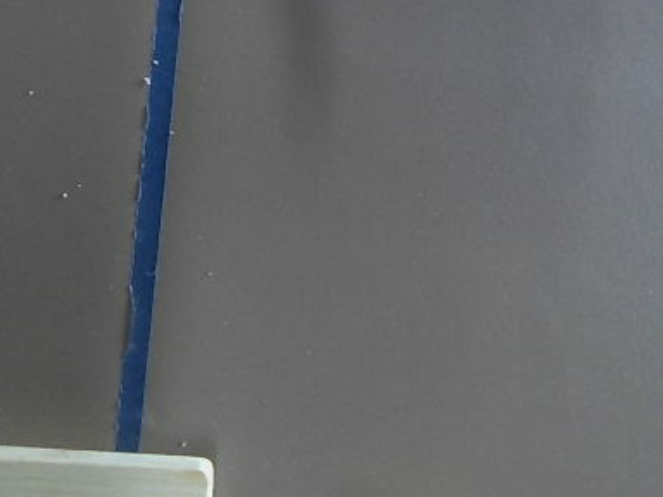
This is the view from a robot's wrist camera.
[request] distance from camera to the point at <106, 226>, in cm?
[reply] Approximately 32.1 cm.
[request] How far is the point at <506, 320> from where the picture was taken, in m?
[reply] Approximately 0.331 m.
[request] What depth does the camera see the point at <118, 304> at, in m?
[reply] Approximately 0.323 m.
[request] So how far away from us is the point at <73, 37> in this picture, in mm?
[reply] Approximately 316 mm.
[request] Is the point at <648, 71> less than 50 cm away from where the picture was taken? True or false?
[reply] True.
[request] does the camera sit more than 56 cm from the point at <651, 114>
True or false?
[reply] False.
